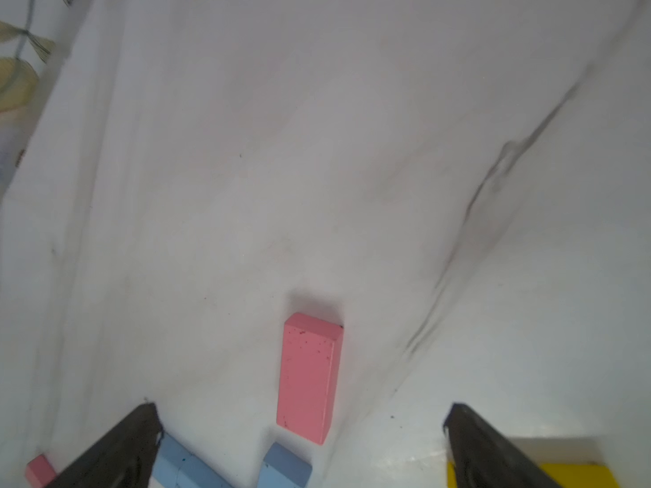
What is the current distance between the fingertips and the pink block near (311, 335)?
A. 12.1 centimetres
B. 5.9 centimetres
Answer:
B
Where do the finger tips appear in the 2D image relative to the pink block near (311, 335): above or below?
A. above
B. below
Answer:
B
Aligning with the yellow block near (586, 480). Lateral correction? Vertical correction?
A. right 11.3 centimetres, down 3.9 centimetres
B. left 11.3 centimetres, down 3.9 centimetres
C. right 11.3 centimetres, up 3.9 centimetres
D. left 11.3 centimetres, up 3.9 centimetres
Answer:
A
